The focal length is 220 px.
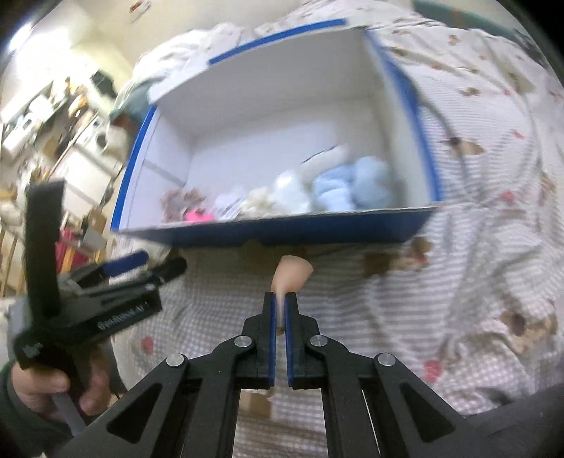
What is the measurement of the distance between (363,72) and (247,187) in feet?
0.77

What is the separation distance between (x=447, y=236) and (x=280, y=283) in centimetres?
17.6

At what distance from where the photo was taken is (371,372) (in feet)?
0.20

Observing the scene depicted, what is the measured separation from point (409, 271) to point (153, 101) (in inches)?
17.00

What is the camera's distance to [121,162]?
30.78 inches

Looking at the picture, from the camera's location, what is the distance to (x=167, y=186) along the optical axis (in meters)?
0.31

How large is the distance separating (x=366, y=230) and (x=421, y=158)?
0.242 ft

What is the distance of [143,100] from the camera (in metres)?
0.47

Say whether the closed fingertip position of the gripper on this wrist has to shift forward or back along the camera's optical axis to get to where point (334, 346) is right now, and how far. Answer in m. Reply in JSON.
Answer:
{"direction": "back", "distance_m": 0.057}

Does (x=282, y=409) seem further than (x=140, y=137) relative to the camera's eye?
No

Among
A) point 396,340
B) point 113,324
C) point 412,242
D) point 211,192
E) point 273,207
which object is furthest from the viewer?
point 211,192

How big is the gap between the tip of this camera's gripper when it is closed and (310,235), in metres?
0.08

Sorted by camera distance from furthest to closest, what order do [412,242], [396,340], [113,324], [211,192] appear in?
[211,192], [412,242], [396,340], [113,324]

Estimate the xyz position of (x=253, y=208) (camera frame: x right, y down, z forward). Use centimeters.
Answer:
(-3.0, -4.0, 23.9)

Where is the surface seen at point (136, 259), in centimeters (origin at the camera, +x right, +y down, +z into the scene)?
(-16.1, 1.6, 20.4)

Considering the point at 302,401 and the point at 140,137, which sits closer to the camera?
the point at 302,401

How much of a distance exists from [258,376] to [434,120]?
0.38m

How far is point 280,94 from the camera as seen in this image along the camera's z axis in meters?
0.27

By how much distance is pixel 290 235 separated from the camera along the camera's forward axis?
0.650 ft

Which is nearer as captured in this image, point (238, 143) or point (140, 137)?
point (140, 137)

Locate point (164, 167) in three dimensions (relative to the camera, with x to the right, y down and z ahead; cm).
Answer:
(-19.0, -12.5, 30.2)

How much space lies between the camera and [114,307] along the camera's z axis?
101 mm

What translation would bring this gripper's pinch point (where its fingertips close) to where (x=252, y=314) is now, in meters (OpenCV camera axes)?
(-0.030, 0.036, 0.085)

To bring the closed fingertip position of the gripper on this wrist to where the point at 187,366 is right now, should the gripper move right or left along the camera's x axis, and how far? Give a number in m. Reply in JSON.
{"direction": "left", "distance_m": 0.034}

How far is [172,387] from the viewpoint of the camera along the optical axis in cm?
5.1

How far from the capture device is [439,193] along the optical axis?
100mm

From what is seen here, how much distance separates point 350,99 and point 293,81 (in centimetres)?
9.1
